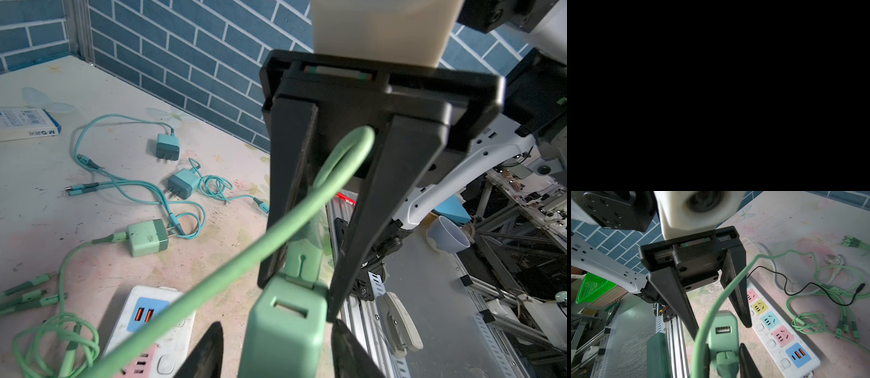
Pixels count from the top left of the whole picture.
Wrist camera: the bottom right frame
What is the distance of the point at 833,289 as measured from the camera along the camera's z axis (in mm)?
265

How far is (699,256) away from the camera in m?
0.10

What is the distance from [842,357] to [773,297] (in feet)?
0.59

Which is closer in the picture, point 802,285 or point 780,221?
point 802,285

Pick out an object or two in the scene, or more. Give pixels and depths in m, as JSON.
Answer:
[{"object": "green charger", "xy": [723, 337], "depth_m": 0.086}]

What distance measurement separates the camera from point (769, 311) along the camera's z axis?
0.29 m

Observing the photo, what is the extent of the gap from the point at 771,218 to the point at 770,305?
1.265ft

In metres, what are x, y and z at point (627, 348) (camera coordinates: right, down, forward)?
(-0.465, 0.268, 0.508)

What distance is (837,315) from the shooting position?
0.820 feet

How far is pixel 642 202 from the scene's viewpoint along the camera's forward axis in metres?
0.13

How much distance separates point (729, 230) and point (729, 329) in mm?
96

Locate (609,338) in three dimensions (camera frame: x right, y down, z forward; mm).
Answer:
(-663, 267, 611)

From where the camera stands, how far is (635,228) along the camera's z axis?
139 mm

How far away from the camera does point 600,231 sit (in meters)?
0.49

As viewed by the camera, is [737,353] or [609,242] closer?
[737,353]

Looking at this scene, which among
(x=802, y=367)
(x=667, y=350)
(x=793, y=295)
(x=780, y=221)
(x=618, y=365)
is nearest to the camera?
(x=802, y=367)

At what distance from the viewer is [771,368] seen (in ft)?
0.85

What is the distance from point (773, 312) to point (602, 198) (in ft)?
1.13
